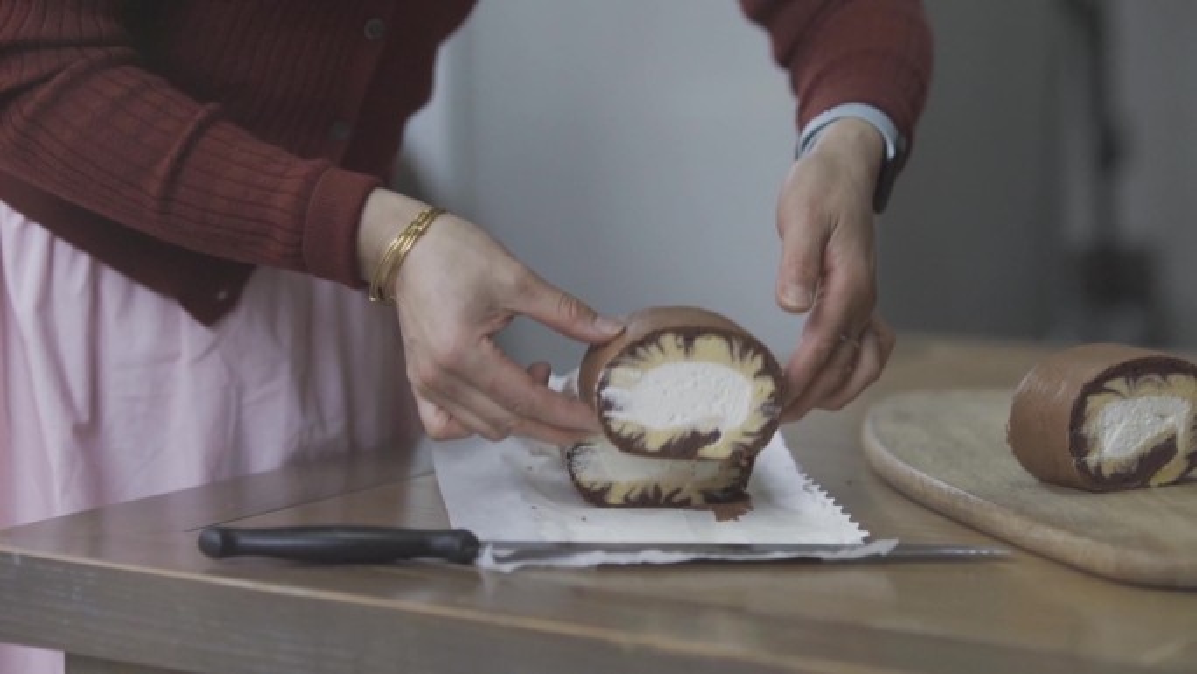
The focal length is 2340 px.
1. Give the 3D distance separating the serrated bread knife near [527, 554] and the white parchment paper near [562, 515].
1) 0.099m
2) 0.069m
1) 0.099m
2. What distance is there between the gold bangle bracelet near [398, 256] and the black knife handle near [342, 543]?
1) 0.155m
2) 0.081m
1) 0.155m
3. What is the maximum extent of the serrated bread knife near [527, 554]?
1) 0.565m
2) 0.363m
2) 0.363m
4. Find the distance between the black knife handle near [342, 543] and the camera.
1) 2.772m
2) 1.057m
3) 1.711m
2) 1.057m
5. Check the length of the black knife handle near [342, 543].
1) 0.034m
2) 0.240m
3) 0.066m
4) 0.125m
4) 0.125m
